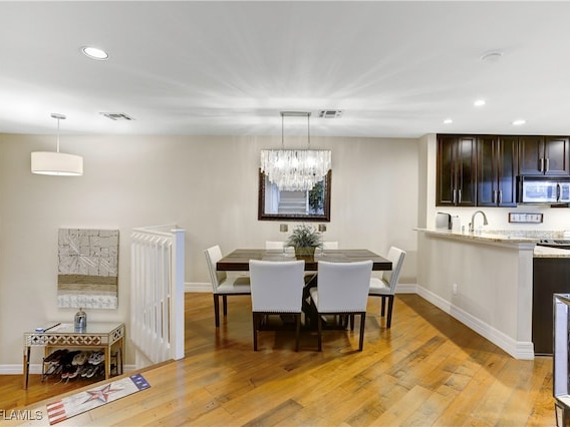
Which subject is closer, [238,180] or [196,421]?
[196,421]

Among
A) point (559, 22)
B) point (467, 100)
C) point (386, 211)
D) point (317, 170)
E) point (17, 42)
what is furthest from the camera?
point (386, 211)

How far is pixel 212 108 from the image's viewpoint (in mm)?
3367

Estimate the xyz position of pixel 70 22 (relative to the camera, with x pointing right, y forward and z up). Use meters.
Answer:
(-1.36, 1.87, 1.21)

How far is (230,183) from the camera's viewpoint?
471 cm

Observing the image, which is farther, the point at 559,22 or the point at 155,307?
the point at 155,307

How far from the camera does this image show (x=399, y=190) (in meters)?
4.61

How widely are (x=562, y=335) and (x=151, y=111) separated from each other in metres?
4.14

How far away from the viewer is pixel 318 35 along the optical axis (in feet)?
6.32

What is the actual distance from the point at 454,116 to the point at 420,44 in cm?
188

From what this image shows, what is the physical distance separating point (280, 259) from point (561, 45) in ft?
9.43

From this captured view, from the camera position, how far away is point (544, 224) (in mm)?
4504

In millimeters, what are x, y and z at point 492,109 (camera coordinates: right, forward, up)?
(2378, 3221, 1191)

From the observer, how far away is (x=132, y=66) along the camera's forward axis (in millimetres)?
2415

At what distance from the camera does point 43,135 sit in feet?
15.7

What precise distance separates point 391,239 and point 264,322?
8.20 ft

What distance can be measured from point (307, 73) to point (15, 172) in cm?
512

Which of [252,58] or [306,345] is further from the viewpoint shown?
[306,345]

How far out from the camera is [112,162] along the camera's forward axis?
15.6 ft

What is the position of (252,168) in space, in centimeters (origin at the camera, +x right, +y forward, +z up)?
(-52, 469, 73)

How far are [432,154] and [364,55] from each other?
8.87ft

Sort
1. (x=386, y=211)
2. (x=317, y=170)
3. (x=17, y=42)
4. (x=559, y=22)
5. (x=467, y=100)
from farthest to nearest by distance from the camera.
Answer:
1. (x=386, y=211)
2. (x=317, y=170)
3. (x=467, y=100)
4. (x=17, y=42)
5. (x=559, y=22)

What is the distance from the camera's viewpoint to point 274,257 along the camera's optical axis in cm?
330
